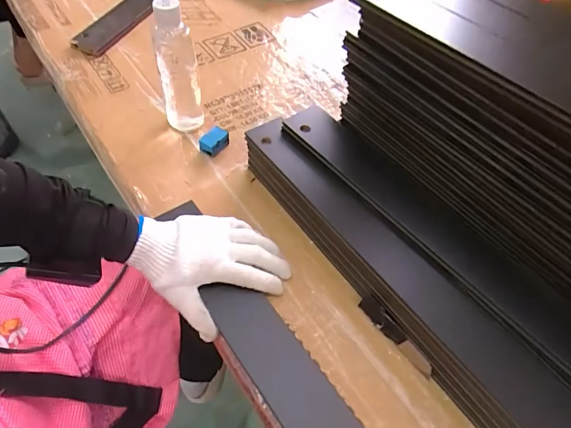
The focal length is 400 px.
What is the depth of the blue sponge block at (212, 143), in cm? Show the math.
Endpoints: (201, 152), (226, 130)
Real size ≈ 4.9 cm
Size in pixels = √((226 - 201)² + (152 - 130)²) = 33 px
Distance = focal length × real size / size in pixels = 400 × 4.9 / 33 = 59.4 cm
